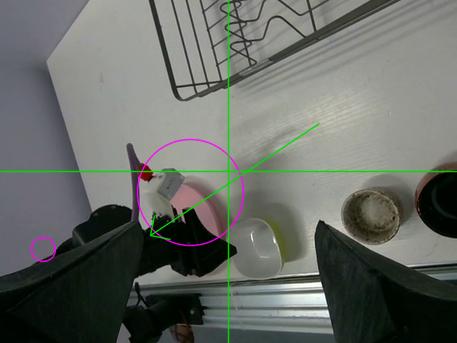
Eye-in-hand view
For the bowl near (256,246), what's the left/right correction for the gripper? right: 3.6cm
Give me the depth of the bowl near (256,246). 56.9cm
